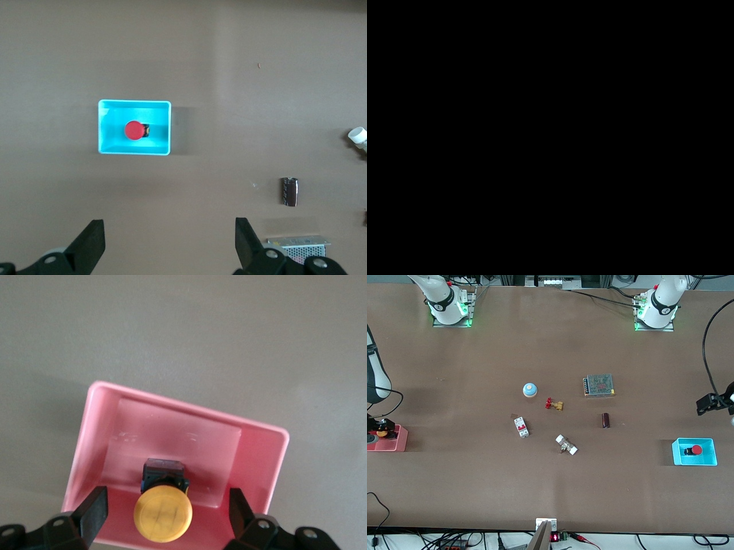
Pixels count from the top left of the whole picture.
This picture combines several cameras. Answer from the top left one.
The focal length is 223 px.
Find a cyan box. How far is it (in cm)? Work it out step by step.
Location: (134, 103)
Edges: (98, 126), (170, 128)
Size in the image = sqrt((170 - 98)^2 + (128 - 126)^2) = 72 px
Physical size ≈ 15.6 cm
Distance from the camera = focal length * physical size / size in the image = 223 * 15.6 / 72 = 48.3 cm
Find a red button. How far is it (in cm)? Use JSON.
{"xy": [133, 130], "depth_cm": 43.3}
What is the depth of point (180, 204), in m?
0.524
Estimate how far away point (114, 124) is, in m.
0.509
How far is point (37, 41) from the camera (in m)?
0.502
